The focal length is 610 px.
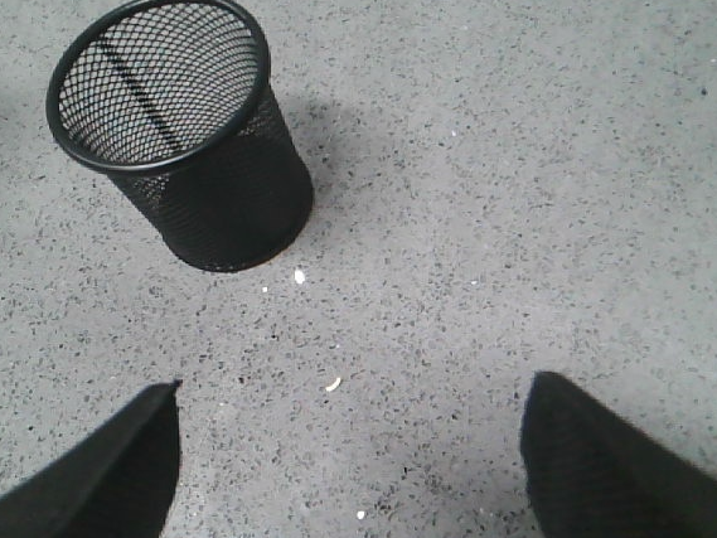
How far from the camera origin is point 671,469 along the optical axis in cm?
8.0

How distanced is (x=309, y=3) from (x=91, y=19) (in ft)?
0.473

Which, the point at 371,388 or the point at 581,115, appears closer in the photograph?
the point at 371,388

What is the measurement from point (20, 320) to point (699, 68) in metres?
0.368

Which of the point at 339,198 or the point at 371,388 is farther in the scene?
the point at 339,198

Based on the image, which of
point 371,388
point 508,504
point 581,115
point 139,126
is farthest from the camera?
point 581,115

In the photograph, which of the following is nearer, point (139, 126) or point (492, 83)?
point (139, 126)

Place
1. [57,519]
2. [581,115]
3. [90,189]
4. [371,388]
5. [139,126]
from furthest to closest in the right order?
1. [90,189]
2. [581,115]
3. [139,126]
4. [371,388]
5. [57,519]

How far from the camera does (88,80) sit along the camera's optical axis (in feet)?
0.849

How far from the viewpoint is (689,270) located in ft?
0.903

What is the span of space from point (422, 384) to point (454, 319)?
33mm

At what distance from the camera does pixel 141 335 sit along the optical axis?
0.979ft

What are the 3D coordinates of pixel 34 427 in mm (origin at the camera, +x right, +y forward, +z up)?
(-148, 286, -73)

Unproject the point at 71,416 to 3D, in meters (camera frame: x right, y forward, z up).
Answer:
(-0.132, 0.286, -0.068)

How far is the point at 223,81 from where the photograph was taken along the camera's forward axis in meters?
0.291

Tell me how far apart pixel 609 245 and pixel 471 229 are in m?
0.062

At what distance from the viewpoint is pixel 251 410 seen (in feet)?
0.904

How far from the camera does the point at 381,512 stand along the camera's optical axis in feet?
0.824

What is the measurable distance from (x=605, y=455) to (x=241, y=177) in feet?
0.629

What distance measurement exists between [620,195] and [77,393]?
27.2cm

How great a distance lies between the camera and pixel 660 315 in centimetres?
26.9

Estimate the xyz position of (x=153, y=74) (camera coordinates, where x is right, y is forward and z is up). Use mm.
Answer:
(-94, 281, 88)

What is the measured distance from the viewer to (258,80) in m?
0.230
